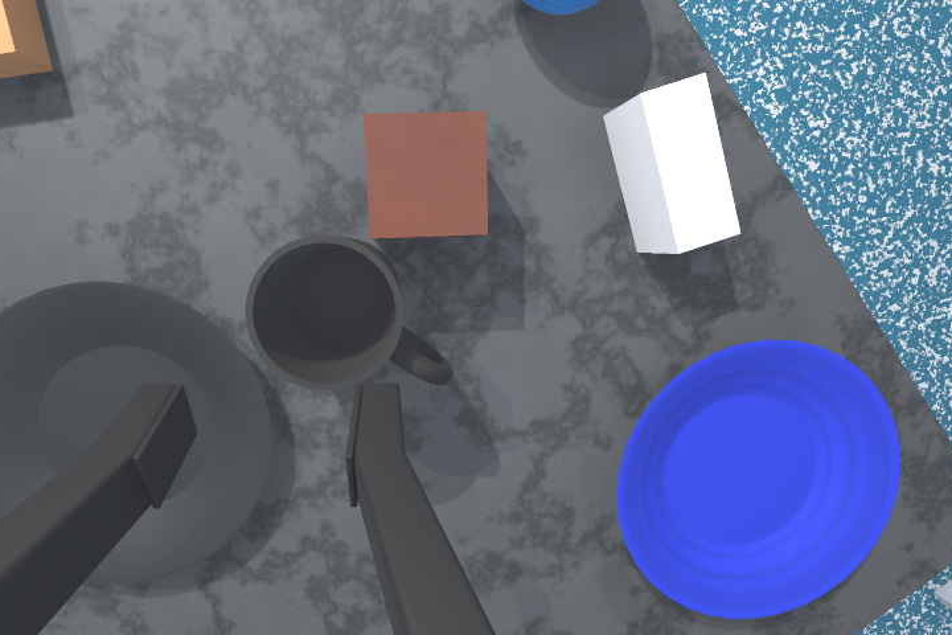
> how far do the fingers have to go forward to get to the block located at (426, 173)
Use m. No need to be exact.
around 0.14 m
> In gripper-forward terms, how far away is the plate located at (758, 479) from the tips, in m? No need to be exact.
around 0.13 m
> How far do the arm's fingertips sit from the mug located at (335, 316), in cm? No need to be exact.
around 17 cm
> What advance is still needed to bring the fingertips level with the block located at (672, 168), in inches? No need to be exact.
around 6 in
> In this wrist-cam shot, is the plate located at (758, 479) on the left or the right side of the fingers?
right
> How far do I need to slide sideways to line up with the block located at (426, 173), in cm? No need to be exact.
right: 4 cm
